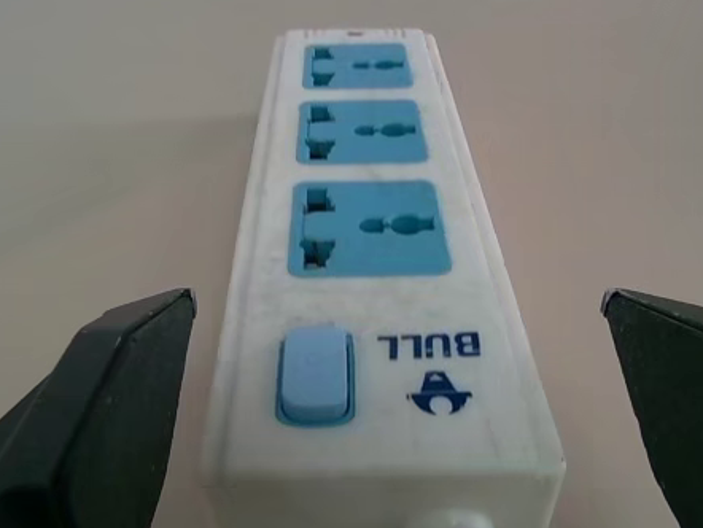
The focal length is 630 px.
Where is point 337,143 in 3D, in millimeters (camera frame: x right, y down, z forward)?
(-4, -31, 163)

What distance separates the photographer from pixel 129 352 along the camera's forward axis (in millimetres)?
75

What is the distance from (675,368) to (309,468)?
53 millimetres

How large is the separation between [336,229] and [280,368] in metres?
0.041

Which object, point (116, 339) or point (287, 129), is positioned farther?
point (287, 129)

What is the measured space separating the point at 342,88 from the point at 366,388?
11.2cm

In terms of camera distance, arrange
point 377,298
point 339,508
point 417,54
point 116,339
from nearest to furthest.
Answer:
point 116,339 → point 339,508 → point 377,298 → point 417,54

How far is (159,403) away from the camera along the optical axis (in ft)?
0.288

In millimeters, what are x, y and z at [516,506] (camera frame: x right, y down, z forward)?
(26, 38, 98)

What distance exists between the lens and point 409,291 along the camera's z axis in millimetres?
121

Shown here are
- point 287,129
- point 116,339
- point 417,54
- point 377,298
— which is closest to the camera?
point 116,339

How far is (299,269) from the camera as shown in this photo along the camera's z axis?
0.126 meters

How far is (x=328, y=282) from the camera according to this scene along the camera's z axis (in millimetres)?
123

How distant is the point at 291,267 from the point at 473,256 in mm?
37

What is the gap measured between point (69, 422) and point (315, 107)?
133 mm

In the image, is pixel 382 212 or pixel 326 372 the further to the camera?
pixel 382 212

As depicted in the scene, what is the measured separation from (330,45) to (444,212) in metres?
0.098

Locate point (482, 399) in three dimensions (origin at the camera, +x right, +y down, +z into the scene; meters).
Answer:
(0.021, 0.022, 0.101)

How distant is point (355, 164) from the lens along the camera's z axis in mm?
156

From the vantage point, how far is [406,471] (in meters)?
0.093

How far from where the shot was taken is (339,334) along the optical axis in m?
0.109

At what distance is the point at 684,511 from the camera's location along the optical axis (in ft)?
0.269

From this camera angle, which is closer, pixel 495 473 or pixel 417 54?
pixel 495 473
